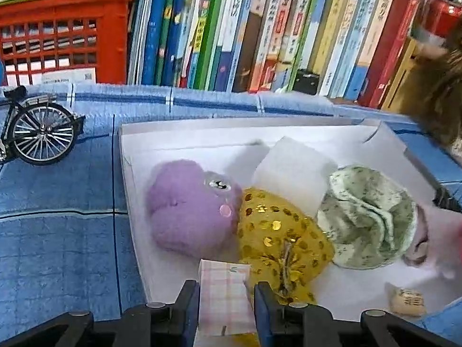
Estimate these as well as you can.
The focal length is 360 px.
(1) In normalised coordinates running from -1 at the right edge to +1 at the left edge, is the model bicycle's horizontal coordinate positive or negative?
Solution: positive
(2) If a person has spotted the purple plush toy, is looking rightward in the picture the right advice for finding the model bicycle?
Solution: no
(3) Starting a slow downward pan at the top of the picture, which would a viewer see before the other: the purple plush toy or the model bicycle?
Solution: the model bicycle
